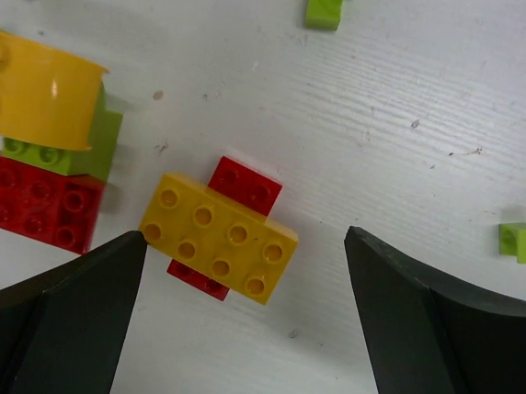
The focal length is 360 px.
If the arm must stay on the far side of the yellow brick at (203,229) from the lime green brick at (522,240), which side of the yellow brick at (203,229) should it be on, right or left? Format: JSON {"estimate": "left"}
For someone standing behind the camera and looking the same way, is the lime green brick at (522,240) to their left or right? Format: JSON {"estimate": "right"}
